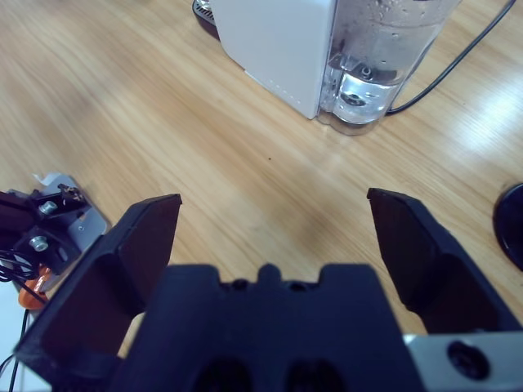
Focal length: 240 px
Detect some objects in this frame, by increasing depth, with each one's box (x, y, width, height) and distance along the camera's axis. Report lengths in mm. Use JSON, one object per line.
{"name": "white coffee machine", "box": [194, 0, 266, 135], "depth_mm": 224}
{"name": "black round object", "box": [493, 184, 30, 86], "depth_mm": 258}

